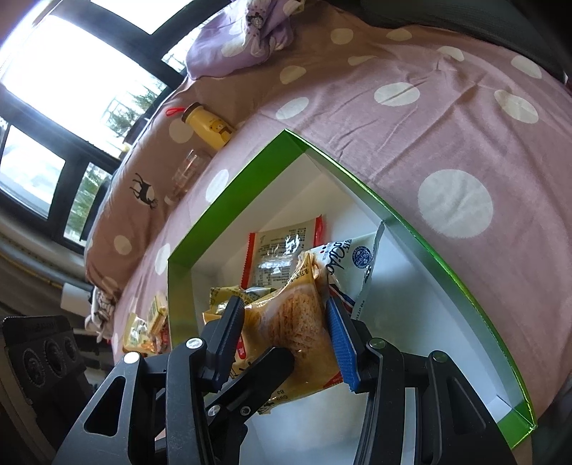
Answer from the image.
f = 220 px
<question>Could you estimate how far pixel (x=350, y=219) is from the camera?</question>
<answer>~19.1 cm</answer>
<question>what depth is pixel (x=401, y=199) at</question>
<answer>~16.9 cm</answer>
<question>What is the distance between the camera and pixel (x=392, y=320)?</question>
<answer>~13.6 cm</answer>
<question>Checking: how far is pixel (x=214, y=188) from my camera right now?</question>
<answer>~39.1 cm</answer>
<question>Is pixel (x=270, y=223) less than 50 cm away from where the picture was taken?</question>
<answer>yep</answer>
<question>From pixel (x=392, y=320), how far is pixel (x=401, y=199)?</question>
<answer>~10.1 cm</answer>
